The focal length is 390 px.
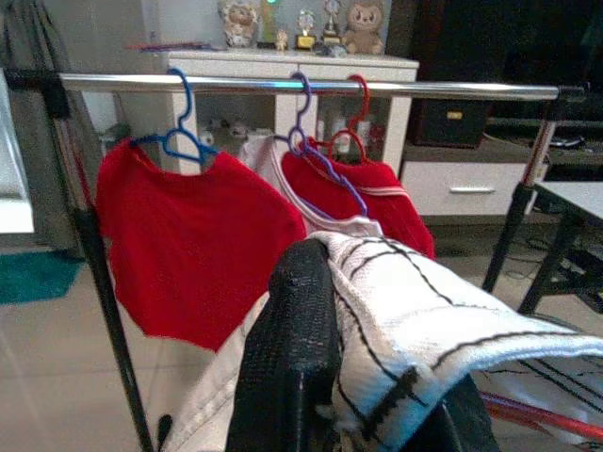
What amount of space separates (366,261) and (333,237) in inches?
0.81

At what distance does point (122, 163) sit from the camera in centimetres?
53.6

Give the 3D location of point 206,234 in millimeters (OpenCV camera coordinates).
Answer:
(-135, 6, 517)

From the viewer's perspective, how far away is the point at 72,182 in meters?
0.493

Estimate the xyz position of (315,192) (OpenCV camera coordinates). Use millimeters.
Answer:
(13, -51, 522)

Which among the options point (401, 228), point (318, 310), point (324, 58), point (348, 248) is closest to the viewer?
point (318, 310)

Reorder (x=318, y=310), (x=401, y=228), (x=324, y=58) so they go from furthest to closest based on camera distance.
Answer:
(x=324, y=58) → (x=401, y=228) → (x=318, y=310)

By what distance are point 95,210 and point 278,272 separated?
0.525m

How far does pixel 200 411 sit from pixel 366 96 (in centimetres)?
47.0

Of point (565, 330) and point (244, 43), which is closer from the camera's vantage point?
point (565, 330)

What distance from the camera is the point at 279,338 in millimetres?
63

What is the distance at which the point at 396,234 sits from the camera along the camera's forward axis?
1.540ft

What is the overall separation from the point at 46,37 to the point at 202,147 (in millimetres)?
1066

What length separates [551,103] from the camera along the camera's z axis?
0.652 m

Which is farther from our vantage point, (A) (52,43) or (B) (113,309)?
(A) (52,43)

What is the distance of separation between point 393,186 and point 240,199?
7.47 inches

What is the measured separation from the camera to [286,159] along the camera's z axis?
1.757ft

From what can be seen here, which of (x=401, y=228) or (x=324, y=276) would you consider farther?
(x=401, y=228)

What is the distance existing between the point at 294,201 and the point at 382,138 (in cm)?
82.2

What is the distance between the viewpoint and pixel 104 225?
0.574 meters

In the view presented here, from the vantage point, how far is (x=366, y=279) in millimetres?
76

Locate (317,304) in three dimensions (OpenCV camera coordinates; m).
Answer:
(0.002, 0.013, 0.067)

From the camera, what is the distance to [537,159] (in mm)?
710
